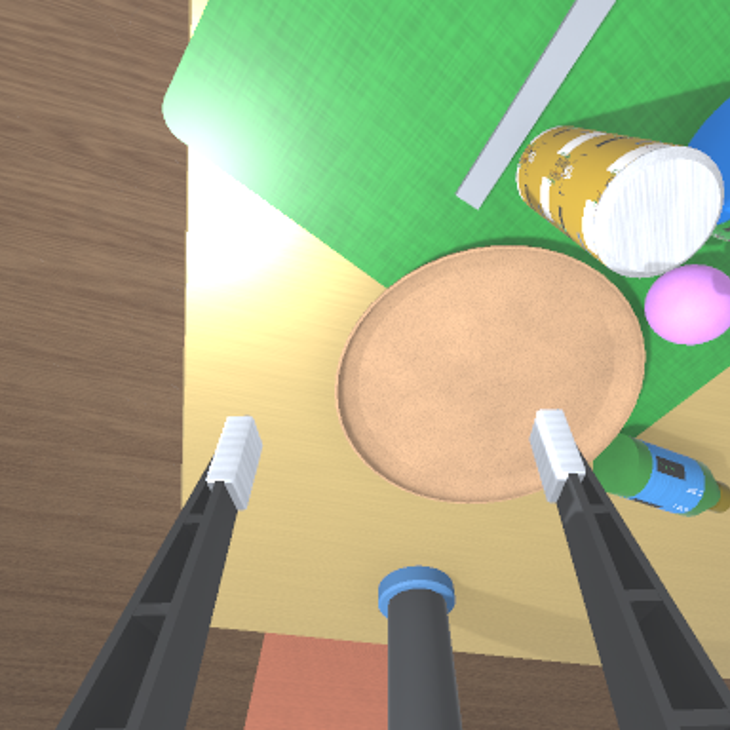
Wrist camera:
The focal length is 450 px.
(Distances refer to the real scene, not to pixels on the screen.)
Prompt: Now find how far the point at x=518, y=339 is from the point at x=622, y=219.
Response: 179 mm

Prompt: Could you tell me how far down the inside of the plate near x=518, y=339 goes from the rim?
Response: 13 mm

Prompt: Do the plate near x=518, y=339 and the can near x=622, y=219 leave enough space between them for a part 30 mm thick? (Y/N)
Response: N

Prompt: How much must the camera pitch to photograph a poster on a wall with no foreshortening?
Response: 59°

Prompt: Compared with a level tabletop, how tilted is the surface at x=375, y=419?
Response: 1°

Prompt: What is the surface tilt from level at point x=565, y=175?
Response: 90°

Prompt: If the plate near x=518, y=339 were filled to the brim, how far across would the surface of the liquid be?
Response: 248 mm

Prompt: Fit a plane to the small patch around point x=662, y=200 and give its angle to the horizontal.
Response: 0°

